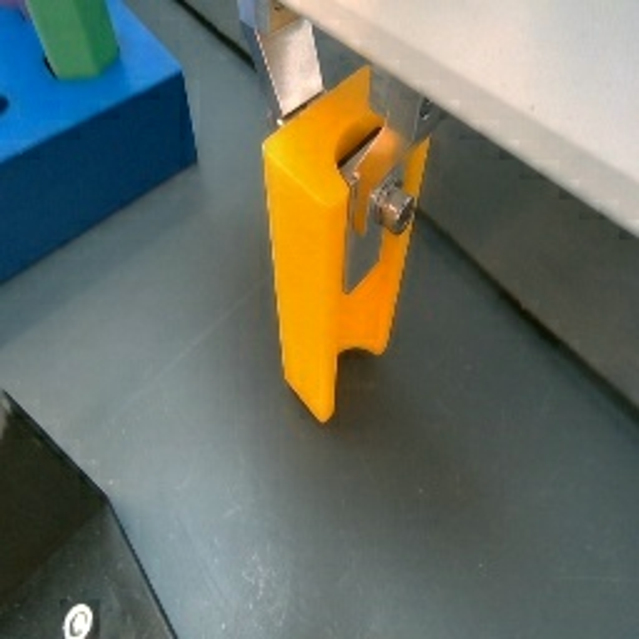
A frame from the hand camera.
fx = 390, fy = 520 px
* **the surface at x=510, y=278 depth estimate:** 22 cm.
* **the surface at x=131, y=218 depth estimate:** 24 cm.
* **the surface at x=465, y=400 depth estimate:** 20 cm.
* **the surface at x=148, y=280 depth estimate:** 22 cm.
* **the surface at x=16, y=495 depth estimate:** 12 cm.
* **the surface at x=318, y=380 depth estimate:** 16 cm.
